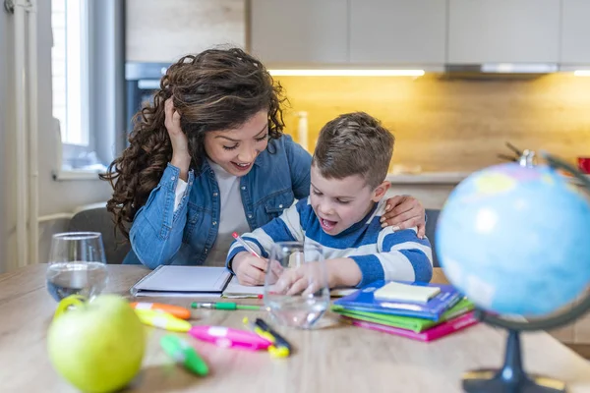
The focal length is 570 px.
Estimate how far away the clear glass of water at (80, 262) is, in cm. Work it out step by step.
Opposite edges: (88, 231), (88, 298)
True size across the view ≈ 9.8 cm
Size in the image = 298 - 231 = 67 px
Depth = focal length · true size / size in the image = 570 · 9.8 / 67 = 83.4 cm
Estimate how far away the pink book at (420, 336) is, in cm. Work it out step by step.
Opposite edges: (354, 324), (475, 316)
True size across the view ≈ 17.0 cm
Size in the image = √((475 - 354)² + (324 - 316)²) = 121 px
Depth = focal length · true size / size in the image = 570 · 17.0 / 121 = 80.1 cm
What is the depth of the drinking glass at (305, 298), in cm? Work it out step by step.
Opposite edges: (297, 241), (297, 328)
True size across the view ≈ 12.2 cm
Size in the image = 328 - 241 = 87 px
Depth = focal length · true size / size in the image = 570 · 12.2 / 87 = 79.9 cm
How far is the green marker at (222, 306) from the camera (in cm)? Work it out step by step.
Opposite edges: (190, 304), (262, 307)
True size across the view ≈ 11.7 cm
Size in the image = √((262 - 190)² + (307 - 304)²) = 72 px
Depth = focal length · true size / size in the image = 570 · 11.7 / 72 = 92.6 cm
